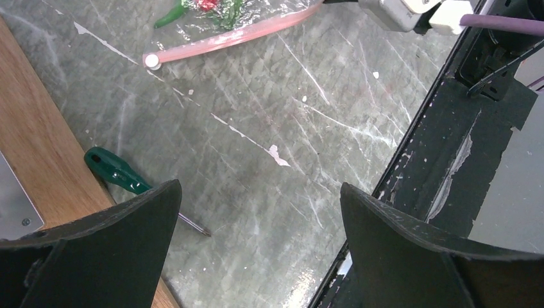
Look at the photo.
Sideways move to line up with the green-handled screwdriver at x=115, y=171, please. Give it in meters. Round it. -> left: 0.16 m
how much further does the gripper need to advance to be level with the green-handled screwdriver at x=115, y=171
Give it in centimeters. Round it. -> 9 cm
